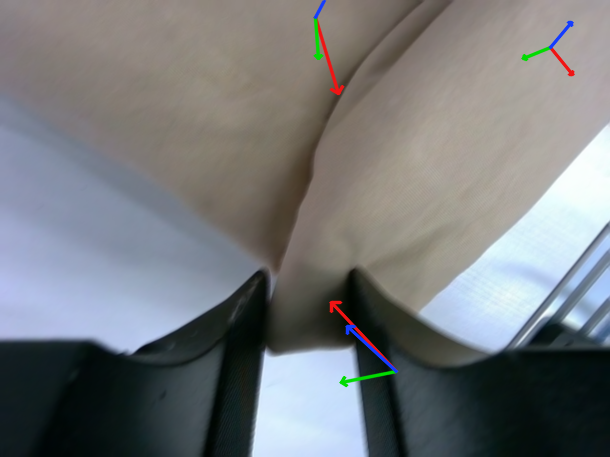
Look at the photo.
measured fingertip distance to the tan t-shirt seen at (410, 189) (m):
0.053
